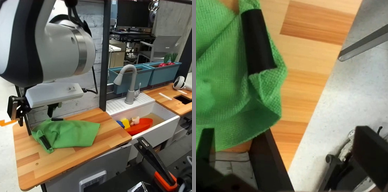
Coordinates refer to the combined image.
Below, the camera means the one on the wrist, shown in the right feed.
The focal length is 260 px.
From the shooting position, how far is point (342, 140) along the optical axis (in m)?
1.202

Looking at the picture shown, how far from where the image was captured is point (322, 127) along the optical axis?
3.699ft

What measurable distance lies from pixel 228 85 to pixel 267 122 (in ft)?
0.161

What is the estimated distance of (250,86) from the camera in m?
0.221

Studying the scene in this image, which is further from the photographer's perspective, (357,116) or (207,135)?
(357,116)

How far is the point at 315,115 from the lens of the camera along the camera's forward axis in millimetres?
1082

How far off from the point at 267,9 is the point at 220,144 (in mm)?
134

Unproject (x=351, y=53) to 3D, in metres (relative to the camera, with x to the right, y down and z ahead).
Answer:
(0.184, -0.133, 0.878)

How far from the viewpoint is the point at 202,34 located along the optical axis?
0.669ft

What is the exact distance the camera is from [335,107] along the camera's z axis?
3.591ft

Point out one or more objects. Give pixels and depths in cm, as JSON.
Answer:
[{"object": "wooden countertop", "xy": [310, 57], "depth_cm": 25.9}]

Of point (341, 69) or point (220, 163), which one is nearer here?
point (220, 163)

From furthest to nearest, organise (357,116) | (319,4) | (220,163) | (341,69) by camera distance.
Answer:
1. (357,116)
2. (341,69)
3. (220,163)
4. (319,4)

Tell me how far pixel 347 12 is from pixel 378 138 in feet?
0.453

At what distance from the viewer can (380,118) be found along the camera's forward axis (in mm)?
1206

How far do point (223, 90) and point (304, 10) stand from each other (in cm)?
10.0

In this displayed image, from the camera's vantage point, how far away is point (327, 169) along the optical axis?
1.274 metres

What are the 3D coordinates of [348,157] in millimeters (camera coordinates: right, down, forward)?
(245, 280, 1209)
